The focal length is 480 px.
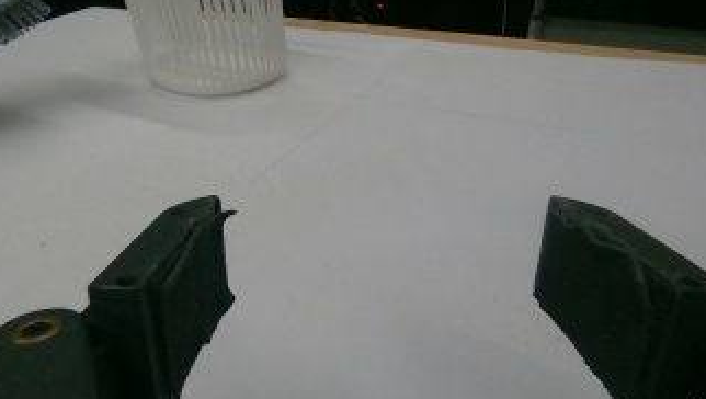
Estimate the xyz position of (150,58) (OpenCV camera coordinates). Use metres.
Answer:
(-0.163, -0.114, 0.383)

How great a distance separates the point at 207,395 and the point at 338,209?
0.115 metres

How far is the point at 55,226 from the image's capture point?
247 mm

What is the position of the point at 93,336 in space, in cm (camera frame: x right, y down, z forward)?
(-3.7, 2.0, 6.7)

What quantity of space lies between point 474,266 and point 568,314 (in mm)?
119

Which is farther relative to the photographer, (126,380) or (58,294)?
(58,294)

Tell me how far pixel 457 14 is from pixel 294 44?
1385mm

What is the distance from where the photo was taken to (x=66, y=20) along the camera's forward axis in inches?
24.24

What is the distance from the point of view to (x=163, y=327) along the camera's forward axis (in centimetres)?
6.9

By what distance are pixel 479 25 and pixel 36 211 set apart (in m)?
1.664

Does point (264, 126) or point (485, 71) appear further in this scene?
point (485, 71)

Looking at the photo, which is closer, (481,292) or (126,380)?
(126,380)

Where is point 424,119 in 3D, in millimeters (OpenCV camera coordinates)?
(49, -55, 331)

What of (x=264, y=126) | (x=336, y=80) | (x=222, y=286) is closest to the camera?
(x=222, y=286)

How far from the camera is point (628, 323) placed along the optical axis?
0.076 meters

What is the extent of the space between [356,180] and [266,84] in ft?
0.555

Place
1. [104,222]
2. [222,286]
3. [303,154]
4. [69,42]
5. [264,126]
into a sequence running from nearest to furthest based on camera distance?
[222,286] < [104,222] < [303,154] < [264,126] < [69,42]

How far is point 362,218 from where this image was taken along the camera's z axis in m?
0.242

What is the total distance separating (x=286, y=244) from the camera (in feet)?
0.744

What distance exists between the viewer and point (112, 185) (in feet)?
0.914

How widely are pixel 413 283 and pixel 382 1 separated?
1.826 m

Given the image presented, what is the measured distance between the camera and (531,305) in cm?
18.9

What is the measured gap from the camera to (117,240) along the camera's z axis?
235 millimetres
